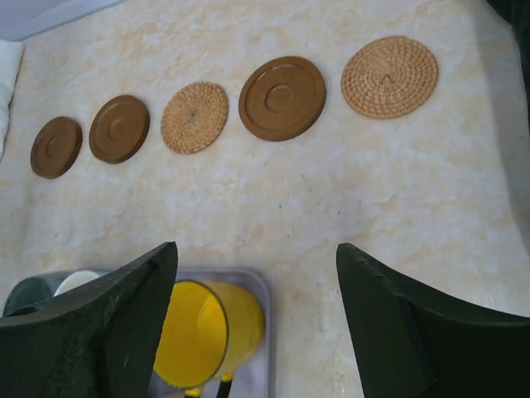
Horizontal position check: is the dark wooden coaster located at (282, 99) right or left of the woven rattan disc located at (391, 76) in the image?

left

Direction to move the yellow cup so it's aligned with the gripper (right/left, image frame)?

right

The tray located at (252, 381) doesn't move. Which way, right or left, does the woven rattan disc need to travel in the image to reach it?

left

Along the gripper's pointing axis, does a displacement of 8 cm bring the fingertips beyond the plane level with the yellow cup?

yep

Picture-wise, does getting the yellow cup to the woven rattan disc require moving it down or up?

up

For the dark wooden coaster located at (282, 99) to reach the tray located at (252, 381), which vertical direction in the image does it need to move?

down

